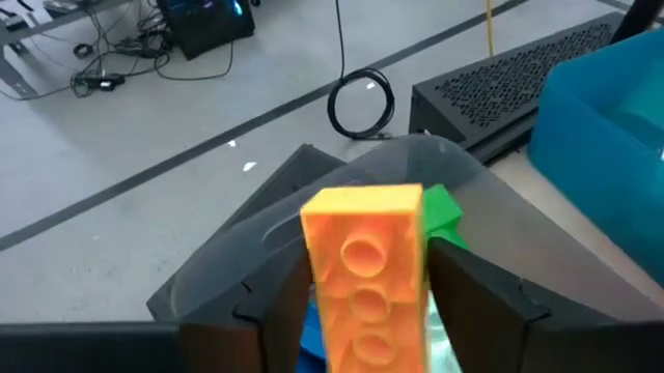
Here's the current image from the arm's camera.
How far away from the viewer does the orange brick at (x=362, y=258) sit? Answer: about 9.3 centimetres
